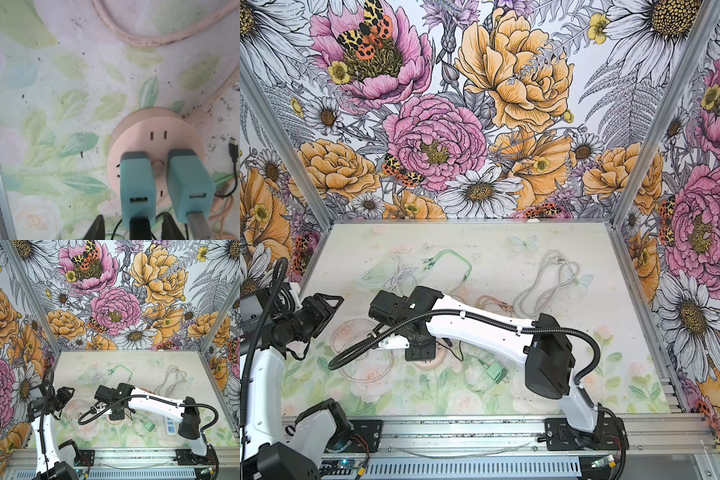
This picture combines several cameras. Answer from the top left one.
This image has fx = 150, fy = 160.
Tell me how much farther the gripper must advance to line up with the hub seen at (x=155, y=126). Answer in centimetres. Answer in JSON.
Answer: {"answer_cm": 6.4}
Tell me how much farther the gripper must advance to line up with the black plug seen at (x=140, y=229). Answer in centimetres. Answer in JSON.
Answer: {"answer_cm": 0.5}
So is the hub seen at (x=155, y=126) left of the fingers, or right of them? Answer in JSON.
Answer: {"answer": "right"}
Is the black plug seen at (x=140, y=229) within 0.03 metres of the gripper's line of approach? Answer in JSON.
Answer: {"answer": true}
